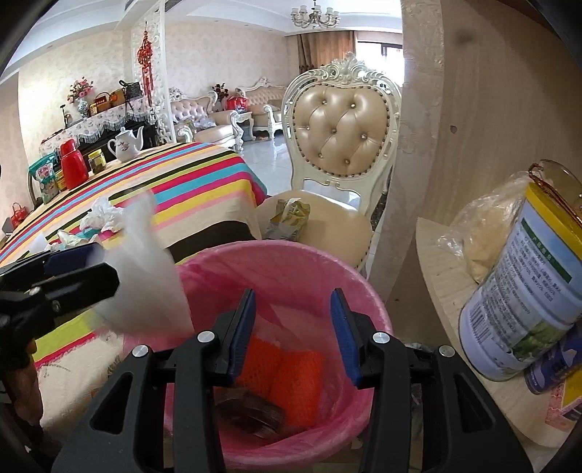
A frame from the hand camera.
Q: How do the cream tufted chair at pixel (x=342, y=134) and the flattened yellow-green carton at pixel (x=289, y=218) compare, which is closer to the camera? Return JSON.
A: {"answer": "flattened yellow-green carton"}
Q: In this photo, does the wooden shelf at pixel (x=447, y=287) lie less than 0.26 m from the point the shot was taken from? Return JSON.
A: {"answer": true}
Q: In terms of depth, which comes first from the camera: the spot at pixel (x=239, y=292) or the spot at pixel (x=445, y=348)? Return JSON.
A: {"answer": "spot at pixel (x=445, y=348)"}
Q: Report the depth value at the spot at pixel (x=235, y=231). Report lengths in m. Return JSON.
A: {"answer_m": 0.346}
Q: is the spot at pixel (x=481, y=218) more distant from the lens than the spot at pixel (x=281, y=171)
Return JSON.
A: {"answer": false}
